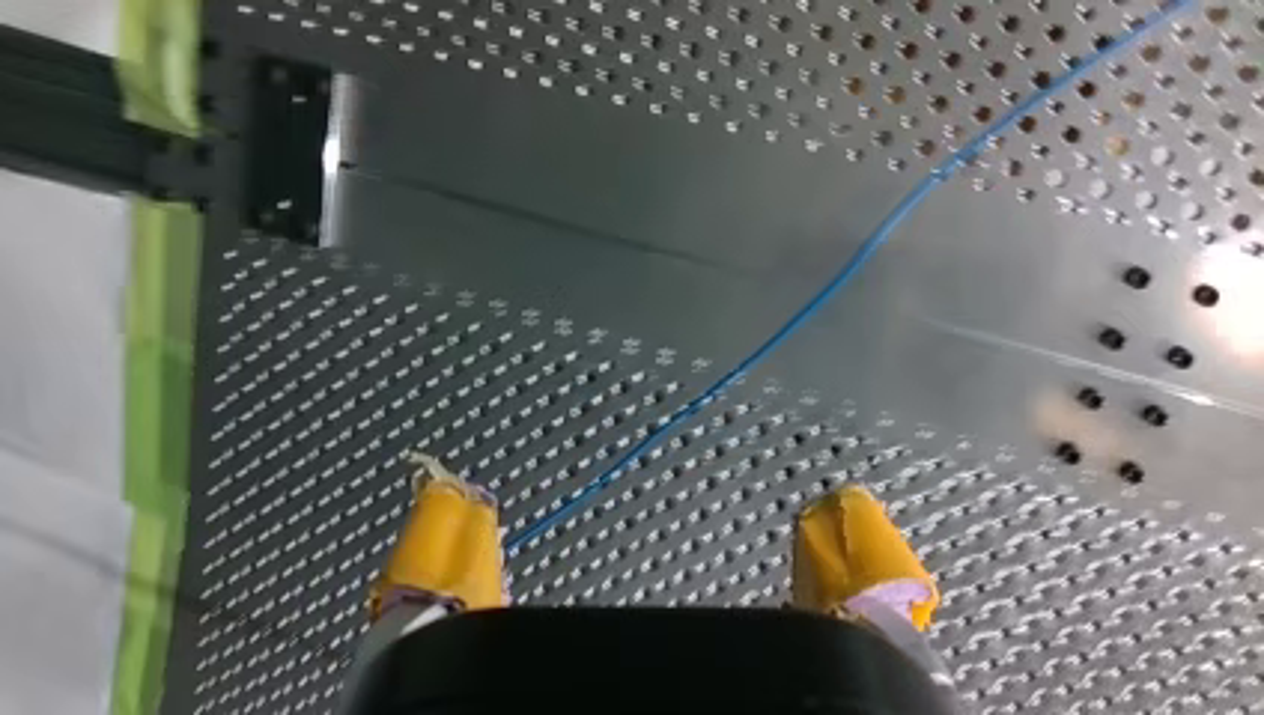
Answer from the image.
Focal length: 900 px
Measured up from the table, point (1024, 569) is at 0 millimetres.
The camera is 460 millimetres above the table.
